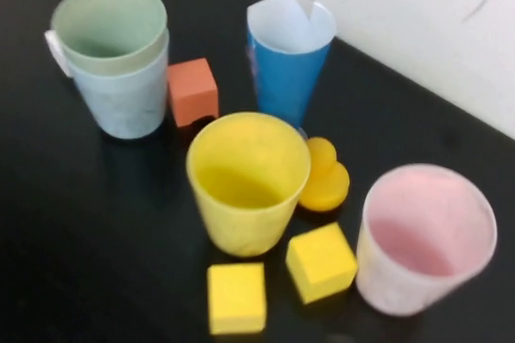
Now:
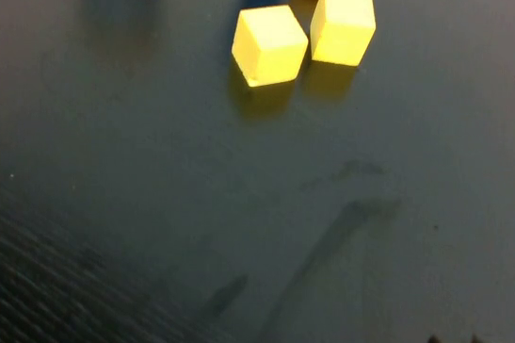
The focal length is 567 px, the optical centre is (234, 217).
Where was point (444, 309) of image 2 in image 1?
out of view
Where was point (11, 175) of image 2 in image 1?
out of view
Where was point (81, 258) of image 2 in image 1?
out of view
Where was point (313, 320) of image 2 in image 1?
out of view
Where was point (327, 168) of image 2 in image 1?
out of view
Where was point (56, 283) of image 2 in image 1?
out of view
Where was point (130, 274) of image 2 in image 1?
out of view
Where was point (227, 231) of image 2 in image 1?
out of view
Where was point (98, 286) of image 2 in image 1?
out of view
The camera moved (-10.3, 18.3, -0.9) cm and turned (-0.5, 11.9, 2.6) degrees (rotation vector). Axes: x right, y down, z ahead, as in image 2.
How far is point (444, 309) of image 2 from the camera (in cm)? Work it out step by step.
In image 1: out of view, so can't triangulate
Depth ≈ 33.1 cm
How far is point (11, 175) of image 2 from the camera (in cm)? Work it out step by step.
In image 1: out of view, so can't triangulate
Depth ≈ 31.2 cm
